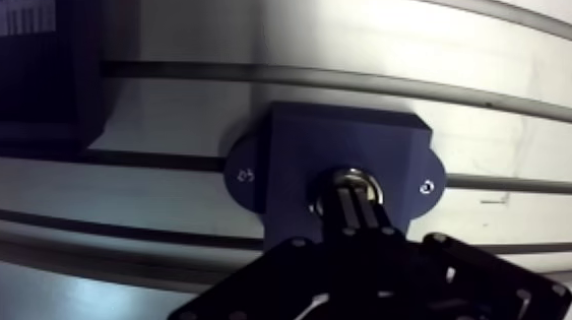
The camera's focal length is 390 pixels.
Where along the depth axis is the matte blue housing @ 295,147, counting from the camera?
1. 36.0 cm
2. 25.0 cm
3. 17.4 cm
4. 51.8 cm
3. 17.4 cm
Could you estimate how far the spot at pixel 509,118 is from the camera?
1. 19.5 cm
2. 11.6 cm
1. 19.5 cm
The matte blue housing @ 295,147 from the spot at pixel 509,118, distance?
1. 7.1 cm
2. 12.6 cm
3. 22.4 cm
2. 12.6 cm
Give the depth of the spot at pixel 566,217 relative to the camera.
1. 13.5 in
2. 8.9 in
2. 8.9 in
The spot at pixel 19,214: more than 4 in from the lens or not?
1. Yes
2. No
1. Yes
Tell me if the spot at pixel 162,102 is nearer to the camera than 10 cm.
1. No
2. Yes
1. No
